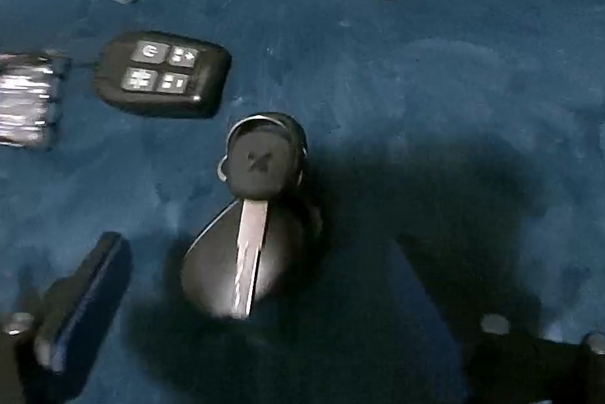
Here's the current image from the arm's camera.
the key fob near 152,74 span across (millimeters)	34
